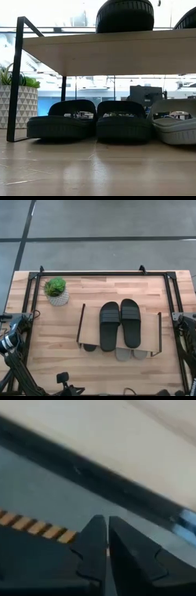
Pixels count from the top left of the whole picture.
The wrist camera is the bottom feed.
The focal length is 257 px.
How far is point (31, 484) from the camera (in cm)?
18.3
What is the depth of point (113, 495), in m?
0.18
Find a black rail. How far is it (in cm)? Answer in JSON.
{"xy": [26, 448], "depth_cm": 18.1}
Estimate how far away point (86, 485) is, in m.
0.18
